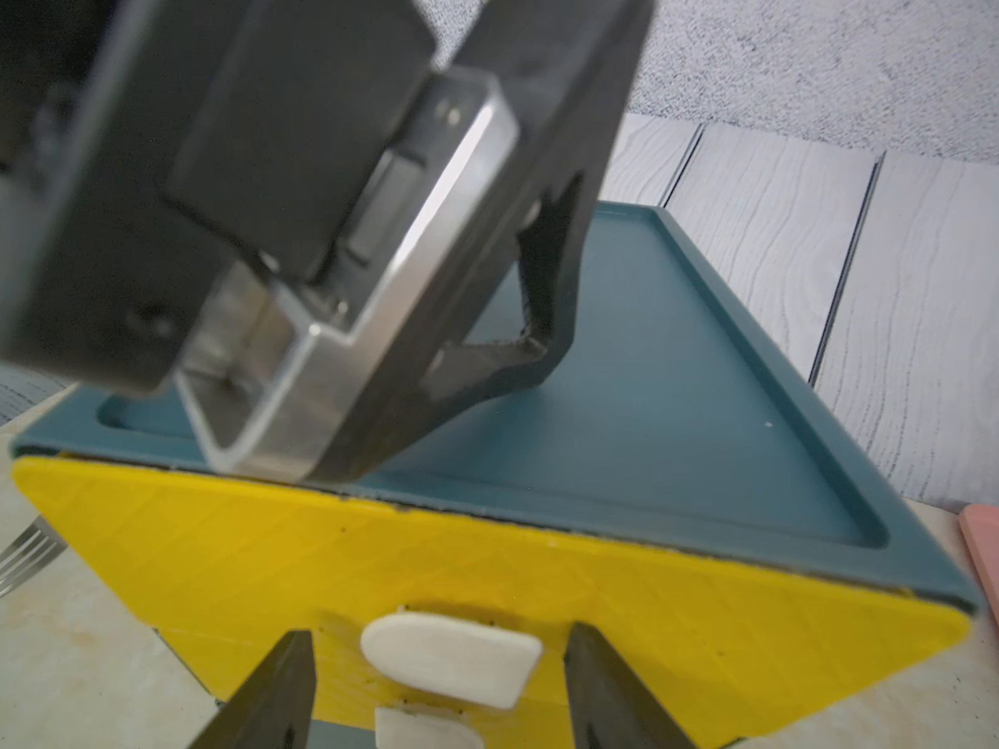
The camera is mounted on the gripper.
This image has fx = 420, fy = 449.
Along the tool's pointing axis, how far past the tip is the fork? about 152 millimetres
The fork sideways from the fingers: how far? left: 283 millimetres
